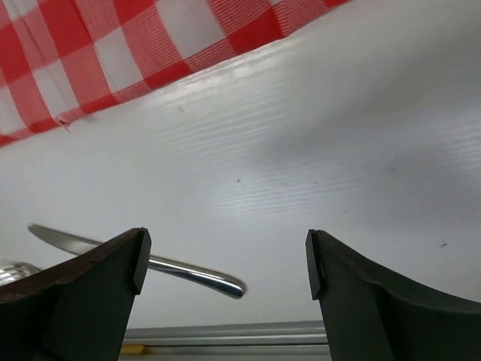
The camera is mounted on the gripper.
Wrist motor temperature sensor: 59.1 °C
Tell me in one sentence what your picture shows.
It shows a silver knife and a red and white checked cloth on a white table, with two dark gripper fingers in the foreground.
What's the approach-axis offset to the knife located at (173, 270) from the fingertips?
About 5.6 centimeters.
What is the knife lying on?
The knife is lying on a white tabletop.
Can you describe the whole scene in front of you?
I'm looking at a white tabletop with a red and white checked cloth across the top of the view. A silver knife lies on the table towards the lower left, with part of another shiny object at the left edge. The two dark fingers of my gripper reach in from the bottom corners.
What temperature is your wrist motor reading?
59.1 °C
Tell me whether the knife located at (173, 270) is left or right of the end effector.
Left.
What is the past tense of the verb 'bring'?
Brought
